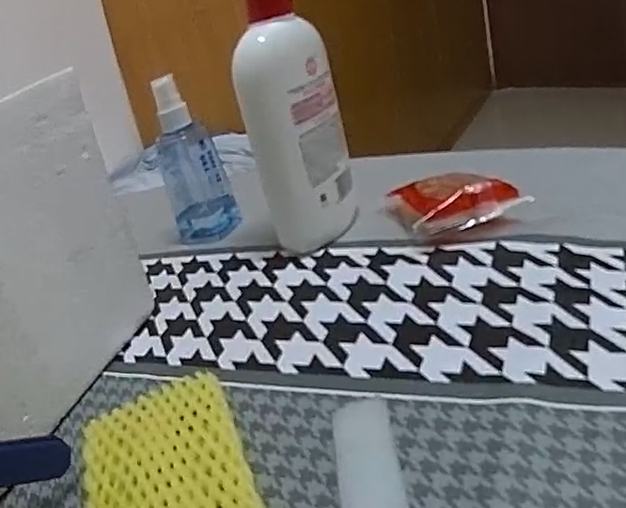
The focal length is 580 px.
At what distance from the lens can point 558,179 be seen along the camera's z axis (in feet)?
1.239

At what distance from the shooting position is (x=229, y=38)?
1471 millimetres

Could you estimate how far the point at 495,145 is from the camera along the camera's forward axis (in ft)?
8.724

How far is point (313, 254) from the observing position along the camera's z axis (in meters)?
0.367

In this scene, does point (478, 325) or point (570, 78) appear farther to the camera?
point (570, 78)

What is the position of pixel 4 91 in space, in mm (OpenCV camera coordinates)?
(-808, -441, 1294)

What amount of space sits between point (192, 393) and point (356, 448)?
85 millimetres

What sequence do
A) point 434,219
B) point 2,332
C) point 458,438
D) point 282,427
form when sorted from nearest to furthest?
point 458,438
point 282,427
point 2,332
point 434,219

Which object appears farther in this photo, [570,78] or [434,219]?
[570,78]

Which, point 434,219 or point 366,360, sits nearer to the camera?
point 366,360

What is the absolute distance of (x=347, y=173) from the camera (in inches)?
15.06

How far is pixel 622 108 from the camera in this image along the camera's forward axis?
2878 millimetres

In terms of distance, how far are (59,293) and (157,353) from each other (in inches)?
2.61

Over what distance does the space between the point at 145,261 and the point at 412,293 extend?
236mm

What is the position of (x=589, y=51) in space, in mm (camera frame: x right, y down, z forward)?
(1677, -1379, 3244)

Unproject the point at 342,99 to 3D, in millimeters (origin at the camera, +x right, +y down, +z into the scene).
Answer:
(73, -464, 1685)

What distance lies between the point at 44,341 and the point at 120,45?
1.571m

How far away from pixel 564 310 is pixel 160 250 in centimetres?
31.4

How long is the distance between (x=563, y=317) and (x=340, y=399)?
0.356ft

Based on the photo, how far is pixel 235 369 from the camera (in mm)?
280

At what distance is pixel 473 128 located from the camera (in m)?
2.971

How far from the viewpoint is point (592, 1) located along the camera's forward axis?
3.086 m

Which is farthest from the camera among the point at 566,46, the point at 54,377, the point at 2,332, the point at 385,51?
the point at 566,46
